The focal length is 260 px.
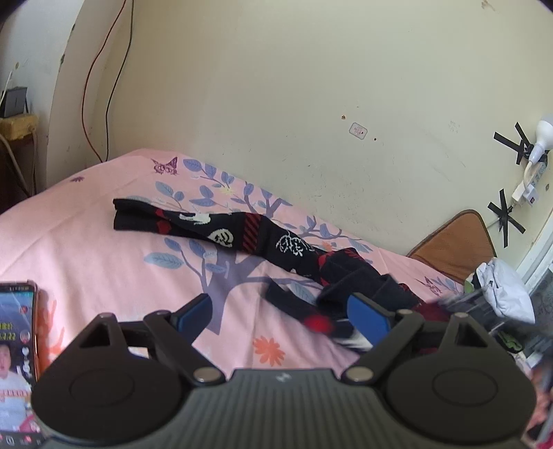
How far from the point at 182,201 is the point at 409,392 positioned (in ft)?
1.31

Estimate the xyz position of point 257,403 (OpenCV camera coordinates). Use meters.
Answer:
(-0.006, 0.037, 0.048)

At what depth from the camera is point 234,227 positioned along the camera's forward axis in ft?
1.05

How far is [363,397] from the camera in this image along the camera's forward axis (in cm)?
4.9

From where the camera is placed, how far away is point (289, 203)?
539 mm

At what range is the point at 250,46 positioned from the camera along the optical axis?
1.283ft

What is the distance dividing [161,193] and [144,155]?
0.546 feet

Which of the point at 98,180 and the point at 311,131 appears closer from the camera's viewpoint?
the point at 98,180

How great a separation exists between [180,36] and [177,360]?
0.57 meters

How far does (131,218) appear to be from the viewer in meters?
0.27

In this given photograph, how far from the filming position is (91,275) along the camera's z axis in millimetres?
194

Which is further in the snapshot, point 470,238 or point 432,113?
point 470,238

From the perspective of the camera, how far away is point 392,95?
418 mm

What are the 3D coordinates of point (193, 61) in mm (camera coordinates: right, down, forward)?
(-183, -355, 407)

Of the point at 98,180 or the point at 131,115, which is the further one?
the point at 131,115

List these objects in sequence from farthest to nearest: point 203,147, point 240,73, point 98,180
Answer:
1. point 203,147
2. point 240,73
3. point 98,180

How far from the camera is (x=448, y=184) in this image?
49.5 cm

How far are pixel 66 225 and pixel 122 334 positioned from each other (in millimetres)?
256

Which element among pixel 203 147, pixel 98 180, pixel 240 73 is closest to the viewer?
pixel 98 180

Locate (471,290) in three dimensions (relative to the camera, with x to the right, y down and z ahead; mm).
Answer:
(450, 130, 489)

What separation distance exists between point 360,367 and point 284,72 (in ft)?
1.63

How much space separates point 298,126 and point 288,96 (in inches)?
2.53

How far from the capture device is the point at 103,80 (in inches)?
16.22
